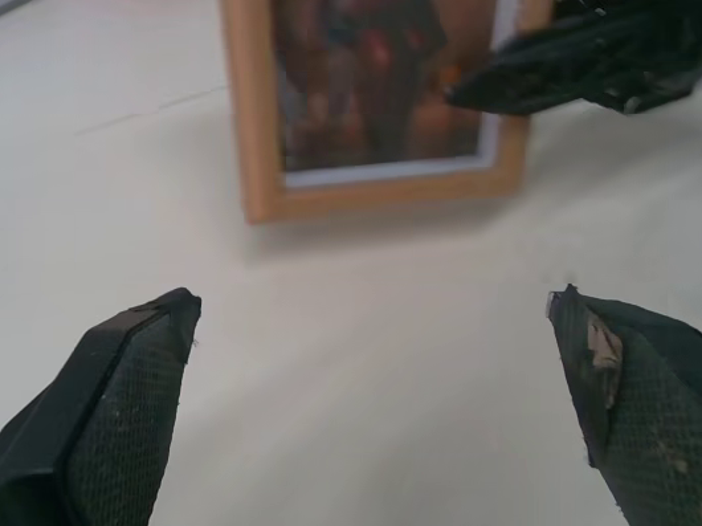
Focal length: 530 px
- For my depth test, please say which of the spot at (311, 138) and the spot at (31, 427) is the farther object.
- the spot at (311, 138)
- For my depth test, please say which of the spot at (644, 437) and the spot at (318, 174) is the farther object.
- the spot at (318, 174)
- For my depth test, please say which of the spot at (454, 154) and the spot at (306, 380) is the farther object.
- the spot at (454, 154)
